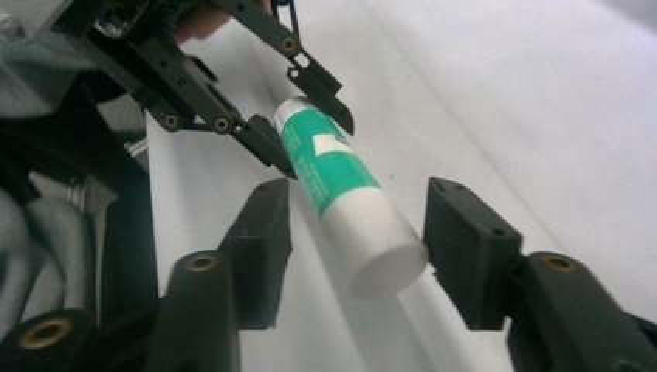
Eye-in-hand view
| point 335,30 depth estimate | 25.3 cm |
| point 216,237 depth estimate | 20.4 cm |
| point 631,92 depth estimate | 16.2 cm |
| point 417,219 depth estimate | 16.9 cm |
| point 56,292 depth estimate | 28.1 cm |
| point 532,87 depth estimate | 18.0 cm |
